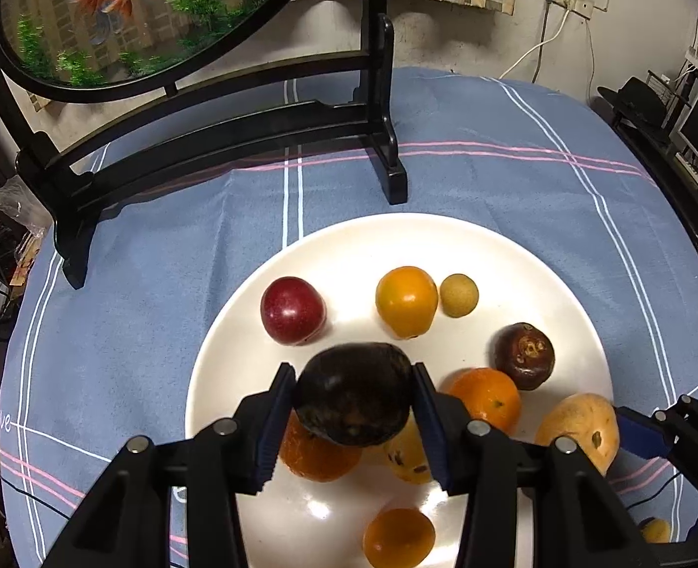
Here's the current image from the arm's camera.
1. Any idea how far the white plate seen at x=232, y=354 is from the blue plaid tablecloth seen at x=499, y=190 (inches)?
The straight-line distance between the white plate seen at x=232, y=354 and the blue plaid tablecloth seen at x=499, y=190 is 10.0 in.
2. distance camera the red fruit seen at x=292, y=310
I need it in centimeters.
The depth of the red fruit seen at x=292, y=310 is 16.0 cm.
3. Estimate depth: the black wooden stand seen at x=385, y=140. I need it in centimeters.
From the lens, the black wooden stand seen at x=385, y=140 is about 23.4 cm away.
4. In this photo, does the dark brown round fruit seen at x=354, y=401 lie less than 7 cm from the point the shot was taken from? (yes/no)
No
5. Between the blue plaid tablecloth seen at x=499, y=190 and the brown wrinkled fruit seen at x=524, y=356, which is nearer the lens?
Comparing how far the brown wrinkled fruit seen at x=524, y=356 and the blue plaid tablecloth seen at x=499, y=190 are from the camera, the nearer is the brown wrinkled fruit.
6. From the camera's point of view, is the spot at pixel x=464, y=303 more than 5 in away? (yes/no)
Yes
